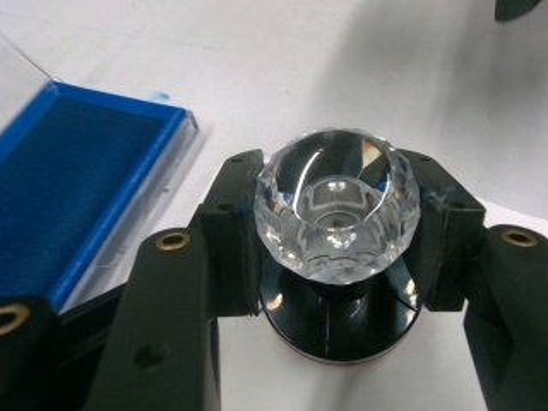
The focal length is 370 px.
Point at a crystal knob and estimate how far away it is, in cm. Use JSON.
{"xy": [336, 192], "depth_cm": 9.0}
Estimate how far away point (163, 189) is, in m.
0.178
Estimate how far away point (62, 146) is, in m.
0.178
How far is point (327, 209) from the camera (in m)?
0.087
